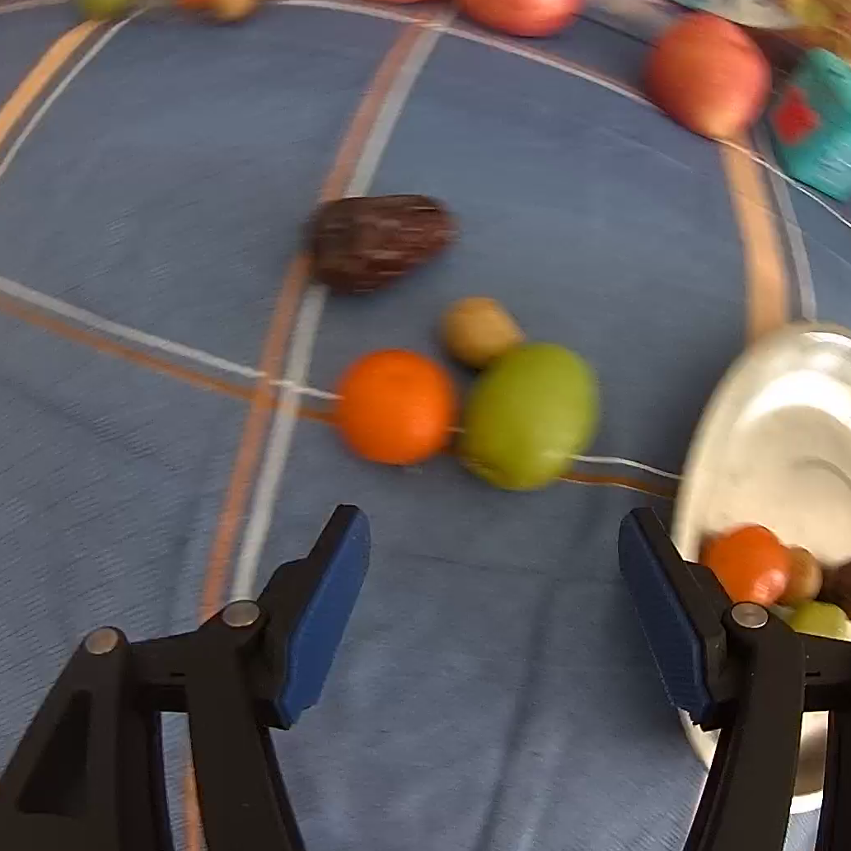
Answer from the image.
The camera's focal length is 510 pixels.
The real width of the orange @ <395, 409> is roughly 3.6 cm.
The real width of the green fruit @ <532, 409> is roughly 5.1 cm.
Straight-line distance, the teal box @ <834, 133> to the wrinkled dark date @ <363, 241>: 31.1 cm.
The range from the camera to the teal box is 24.9 cm.
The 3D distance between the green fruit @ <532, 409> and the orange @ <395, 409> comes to 4.1 cm.
